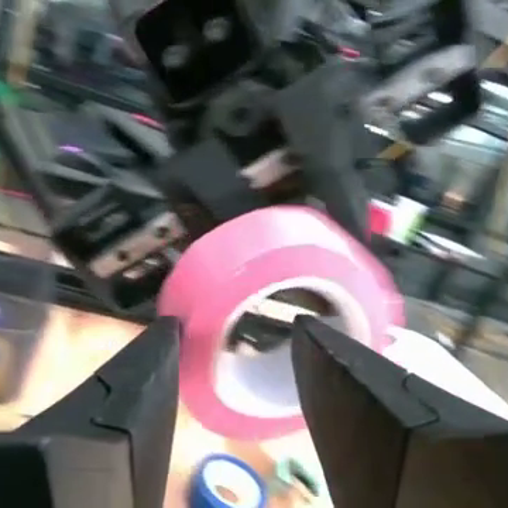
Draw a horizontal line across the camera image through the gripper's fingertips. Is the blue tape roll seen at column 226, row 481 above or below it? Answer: below
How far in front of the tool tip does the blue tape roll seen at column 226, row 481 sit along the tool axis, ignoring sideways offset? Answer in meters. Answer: ~0.193 m
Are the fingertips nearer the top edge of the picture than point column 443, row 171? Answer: no
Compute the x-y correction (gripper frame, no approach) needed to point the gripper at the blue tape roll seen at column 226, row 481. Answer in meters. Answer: right 0.011 m; down 0.256 m
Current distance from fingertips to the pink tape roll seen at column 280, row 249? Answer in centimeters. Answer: ~2.1 cm
